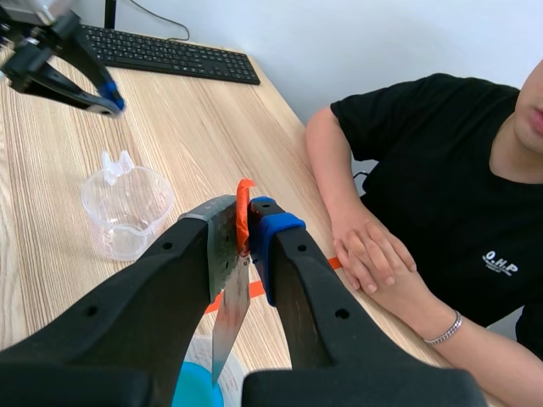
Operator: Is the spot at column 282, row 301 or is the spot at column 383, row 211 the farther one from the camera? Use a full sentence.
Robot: Of the spot at column 282, row 301 and the spot at column 383, row 211, the one sitting further away is the spot at column 383, row 211.
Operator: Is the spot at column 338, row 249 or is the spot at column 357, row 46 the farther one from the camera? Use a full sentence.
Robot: Of the spot at column 338, row 249 and the spot at column 357, row 46, the one sitting further away is the spot at column 357, row 46.
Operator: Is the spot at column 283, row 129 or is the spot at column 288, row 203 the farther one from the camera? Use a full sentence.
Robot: Of the spot at column 283, row 129 and the spot at column 288, row 203, the one sitting further away is the spot at column 283, row 129.
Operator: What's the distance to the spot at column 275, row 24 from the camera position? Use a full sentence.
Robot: The spot at column 275, row 24 sits 83.2 cm from the camera.
